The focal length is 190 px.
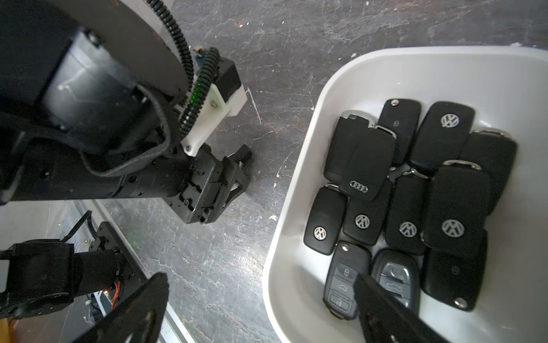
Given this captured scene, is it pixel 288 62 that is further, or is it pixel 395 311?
pixel 288 62

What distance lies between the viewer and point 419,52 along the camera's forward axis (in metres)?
0.151

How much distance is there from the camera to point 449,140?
0.553 ft

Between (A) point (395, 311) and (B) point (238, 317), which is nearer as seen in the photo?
(A) point (395, 311)

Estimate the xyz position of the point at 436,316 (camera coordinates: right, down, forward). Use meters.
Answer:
(0.148, 0.115, 0.164)

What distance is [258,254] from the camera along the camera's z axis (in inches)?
9.72

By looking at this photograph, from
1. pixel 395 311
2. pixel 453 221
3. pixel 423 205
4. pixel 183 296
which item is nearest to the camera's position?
pixel 395 311

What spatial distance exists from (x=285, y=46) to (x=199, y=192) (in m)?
0.245

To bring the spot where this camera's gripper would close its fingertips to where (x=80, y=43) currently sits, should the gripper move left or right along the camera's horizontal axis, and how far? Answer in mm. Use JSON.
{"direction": "left", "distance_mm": 74}

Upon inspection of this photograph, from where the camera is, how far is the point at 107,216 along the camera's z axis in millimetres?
418

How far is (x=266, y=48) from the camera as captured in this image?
0.310 meters

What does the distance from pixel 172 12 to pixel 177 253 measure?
1.715 ft

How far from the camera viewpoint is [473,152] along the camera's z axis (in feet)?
0.527

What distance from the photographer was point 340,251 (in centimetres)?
19.0

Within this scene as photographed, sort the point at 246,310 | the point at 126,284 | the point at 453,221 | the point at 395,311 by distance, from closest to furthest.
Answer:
1. the point at 395,311
2. the point at 453,221
3. the point at 246,310
4. the point at 126,284

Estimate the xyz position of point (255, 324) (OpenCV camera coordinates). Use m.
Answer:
(-0.010, 0.172, 0.231)

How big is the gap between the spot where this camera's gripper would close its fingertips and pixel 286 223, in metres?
0.085

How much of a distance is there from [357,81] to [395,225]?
132 millimetres

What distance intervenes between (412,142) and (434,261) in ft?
0.322

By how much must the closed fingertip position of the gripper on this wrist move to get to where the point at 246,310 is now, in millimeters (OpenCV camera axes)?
(-22, 111, 144)

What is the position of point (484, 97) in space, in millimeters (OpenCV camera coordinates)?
(185, -57, 161)

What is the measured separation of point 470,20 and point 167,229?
463 millimetres

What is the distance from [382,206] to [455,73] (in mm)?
116

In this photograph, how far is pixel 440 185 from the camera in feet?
0.507

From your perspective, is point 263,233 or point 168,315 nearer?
point 263,233

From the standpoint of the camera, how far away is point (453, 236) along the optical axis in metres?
0.145

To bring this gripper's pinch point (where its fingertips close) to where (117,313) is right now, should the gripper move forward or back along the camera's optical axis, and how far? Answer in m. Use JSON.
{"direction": "back", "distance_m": 0.027}
